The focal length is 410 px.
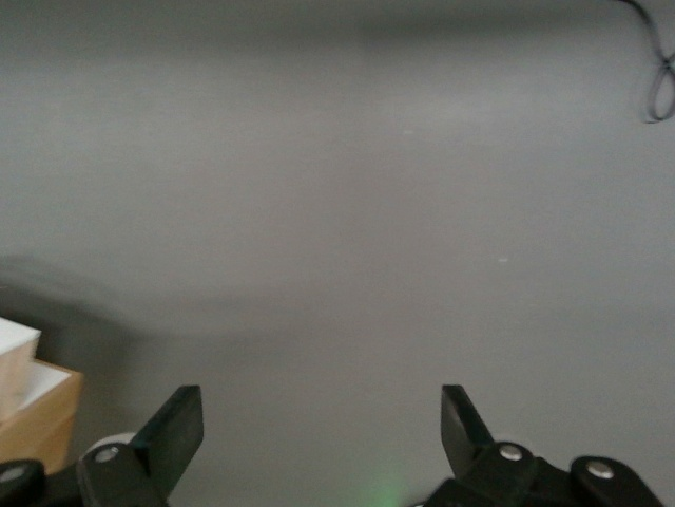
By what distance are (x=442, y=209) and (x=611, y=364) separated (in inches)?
14.60

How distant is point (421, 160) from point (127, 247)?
1.521ft

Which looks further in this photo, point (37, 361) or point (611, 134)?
point (37, 361)

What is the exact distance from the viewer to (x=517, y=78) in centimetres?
55.5

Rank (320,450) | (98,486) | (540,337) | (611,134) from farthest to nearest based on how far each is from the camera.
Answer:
(320,450) → (540,337) → (611,134) → (98,486)

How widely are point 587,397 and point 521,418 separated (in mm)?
110

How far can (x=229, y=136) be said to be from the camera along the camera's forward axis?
585 millimetres

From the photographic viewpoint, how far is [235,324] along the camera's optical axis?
2.121ft

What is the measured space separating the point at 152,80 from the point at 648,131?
0.699 metres

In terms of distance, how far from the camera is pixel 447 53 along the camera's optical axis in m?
0.551

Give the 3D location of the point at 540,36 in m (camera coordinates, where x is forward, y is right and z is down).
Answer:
(0.543, 0.269, -0.293)

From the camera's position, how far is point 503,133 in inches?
22.47

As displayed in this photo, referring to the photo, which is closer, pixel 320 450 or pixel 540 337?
pixel 540 337

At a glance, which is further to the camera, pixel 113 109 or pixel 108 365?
pixel 108 365

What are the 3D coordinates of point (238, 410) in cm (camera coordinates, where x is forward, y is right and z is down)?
(68.0, -16.9, 25.9)

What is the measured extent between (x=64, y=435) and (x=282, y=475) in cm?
36.8

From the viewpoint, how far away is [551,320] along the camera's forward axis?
627 millimetres

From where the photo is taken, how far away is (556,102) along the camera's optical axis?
0.559m

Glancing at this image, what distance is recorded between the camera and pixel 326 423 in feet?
2.227

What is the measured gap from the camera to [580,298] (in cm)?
61.8

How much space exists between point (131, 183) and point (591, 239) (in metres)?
0.687

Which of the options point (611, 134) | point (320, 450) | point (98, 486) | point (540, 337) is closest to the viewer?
point (98, 486)

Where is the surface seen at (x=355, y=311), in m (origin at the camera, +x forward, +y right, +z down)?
(0.635, 0.024, 0.087)
